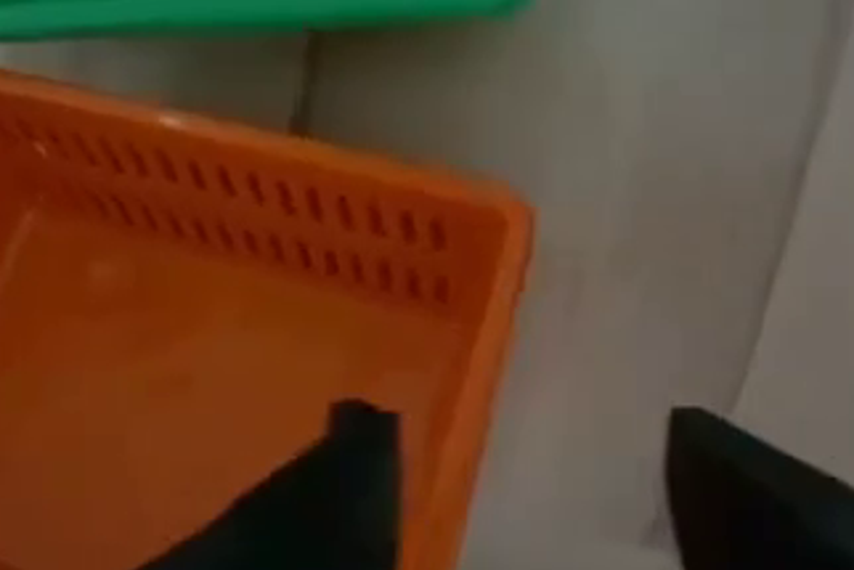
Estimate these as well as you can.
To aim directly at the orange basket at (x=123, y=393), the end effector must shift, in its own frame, down.
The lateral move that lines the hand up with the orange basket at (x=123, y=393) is 11 centimetres to the left.
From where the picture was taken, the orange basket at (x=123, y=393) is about 25 centimetres away.
